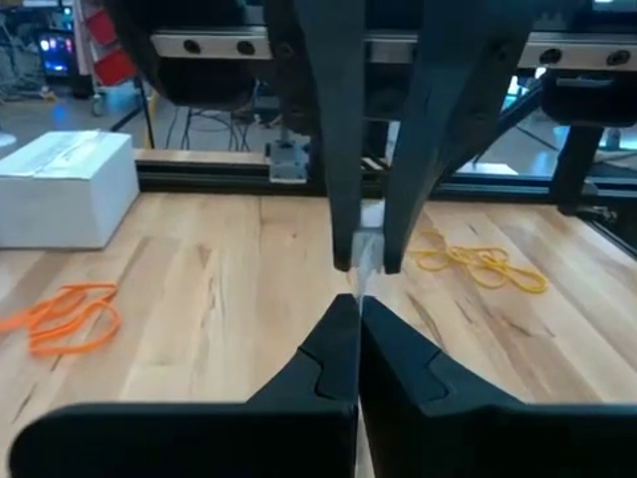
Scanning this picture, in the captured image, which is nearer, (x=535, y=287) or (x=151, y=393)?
(x=151, y=393)

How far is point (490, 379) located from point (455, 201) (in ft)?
1.138

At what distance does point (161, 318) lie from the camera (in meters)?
0.363

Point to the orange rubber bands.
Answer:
(65, 316)

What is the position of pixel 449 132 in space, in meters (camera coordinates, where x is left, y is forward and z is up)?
(-0.043, 0.143, 0.035)

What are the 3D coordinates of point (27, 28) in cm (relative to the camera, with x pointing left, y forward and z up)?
(258.8, 379.9, 186.9)

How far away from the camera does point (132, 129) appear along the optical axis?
3.215m

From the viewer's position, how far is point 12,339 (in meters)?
0.328

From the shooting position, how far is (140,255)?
0.443 metres

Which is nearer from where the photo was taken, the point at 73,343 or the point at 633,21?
the point at 633,21

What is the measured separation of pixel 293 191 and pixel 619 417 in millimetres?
573

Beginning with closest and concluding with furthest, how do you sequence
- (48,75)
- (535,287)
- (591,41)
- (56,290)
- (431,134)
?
1. (431,134)
2. (591,41)
3. (56,290)
4. (535,287)
5. (48,75)

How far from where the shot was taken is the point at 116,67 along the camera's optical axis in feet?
10.863

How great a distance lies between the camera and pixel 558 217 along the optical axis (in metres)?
0.607

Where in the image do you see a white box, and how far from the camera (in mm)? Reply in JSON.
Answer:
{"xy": [59, 186], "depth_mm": 409}

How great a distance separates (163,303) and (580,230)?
20.86 inches

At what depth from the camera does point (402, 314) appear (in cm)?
39.1

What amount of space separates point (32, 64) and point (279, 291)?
464.7 cm

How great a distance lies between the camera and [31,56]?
3.887 metres
